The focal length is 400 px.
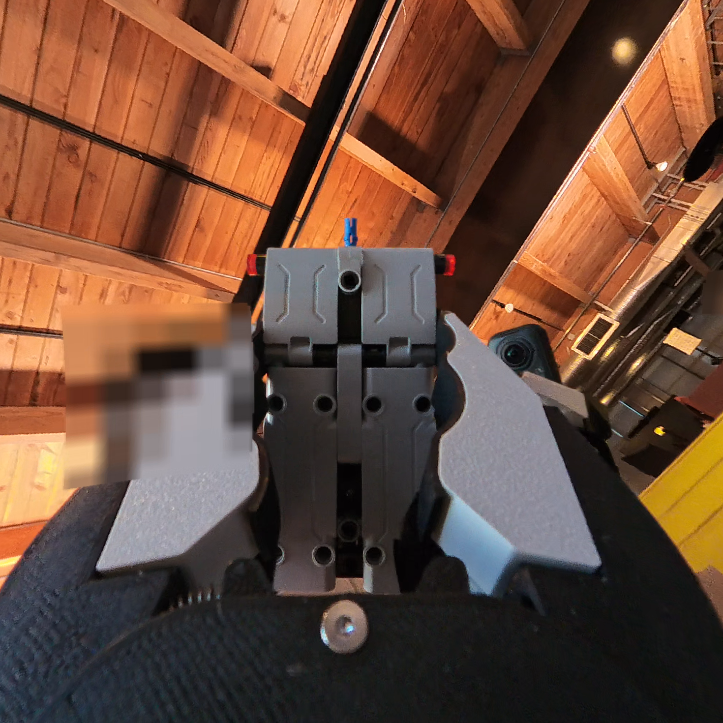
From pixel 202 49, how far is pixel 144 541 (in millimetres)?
2450

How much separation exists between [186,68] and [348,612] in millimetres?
2734

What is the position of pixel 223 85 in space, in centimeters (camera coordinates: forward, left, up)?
(219.3, 79.7, 158.0)

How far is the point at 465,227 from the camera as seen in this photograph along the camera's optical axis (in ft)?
10.720

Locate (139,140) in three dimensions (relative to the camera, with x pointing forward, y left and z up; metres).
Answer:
(2.128, 1.235, 1.227)

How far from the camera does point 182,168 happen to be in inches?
91.32

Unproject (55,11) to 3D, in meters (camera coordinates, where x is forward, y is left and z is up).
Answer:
(1.677, 1.364, 1.557)

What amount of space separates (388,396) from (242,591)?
0.075 m

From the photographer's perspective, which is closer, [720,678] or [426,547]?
[720,678]

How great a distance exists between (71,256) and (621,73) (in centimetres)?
352.2

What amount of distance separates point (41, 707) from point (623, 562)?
0.080 metres

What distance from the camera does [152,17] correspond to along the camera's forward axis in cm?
167.1

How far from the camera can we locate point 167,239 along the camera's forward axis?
8.261 feet

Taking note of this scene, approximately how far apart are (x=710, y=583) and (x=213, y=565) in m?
0.617

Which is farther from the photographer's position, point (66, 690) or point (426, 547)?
point (426, 547)

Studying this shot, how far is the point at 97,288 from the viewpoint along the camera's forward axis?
2.470 meters

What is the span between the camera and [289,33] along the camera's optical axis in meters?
2.233

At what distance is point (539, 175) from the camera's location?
2.884 metres

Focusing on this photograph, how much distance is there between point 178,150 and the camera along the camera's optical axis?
2.256 meters

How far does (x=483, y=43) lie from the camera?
2.979 meters
